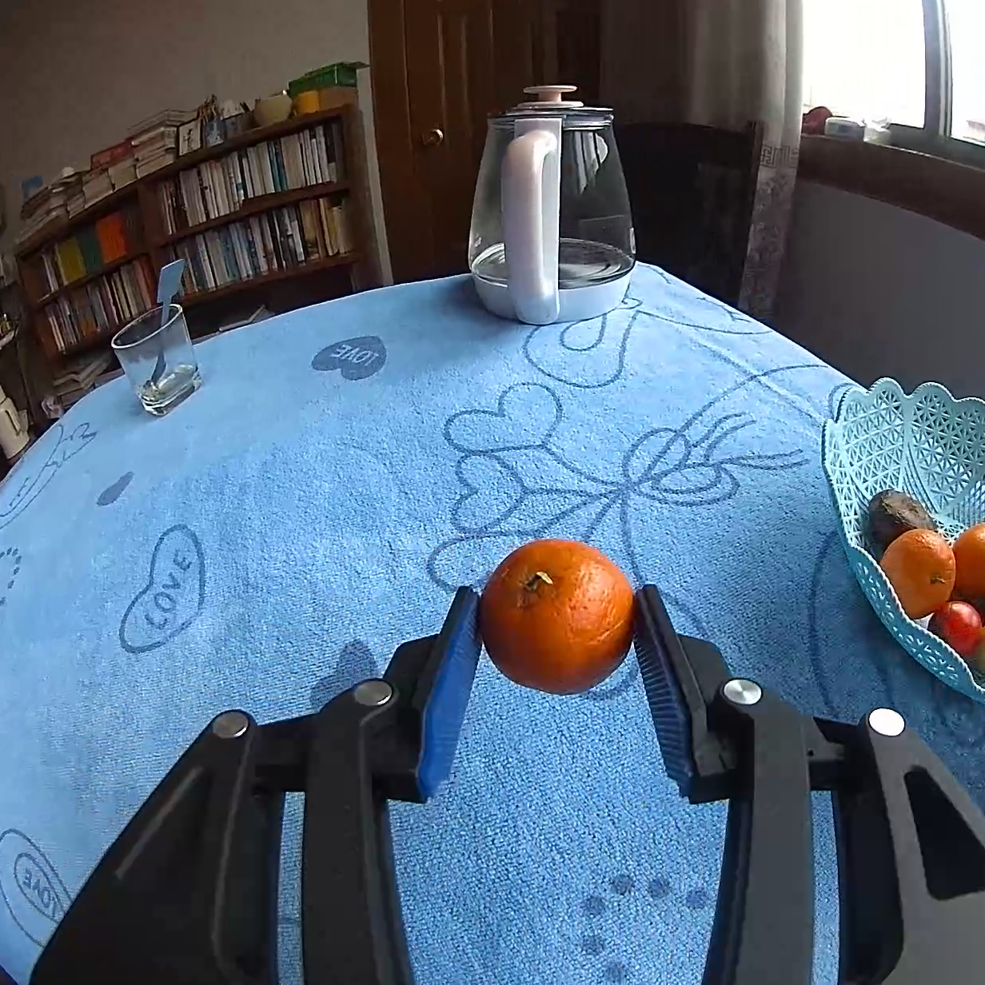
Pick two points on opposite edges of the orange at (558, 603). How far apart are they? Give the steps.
Real size: about 3.8 cm
Endpoints: (550, 693), (564, 539)
Size in pixels = sqrt((564 - 550)^2 + (693 - 539)^2) = 155 px
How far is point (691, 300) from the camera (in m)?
0.44
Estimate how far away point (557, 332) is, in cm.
38.7
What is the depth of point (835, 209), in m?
0.79
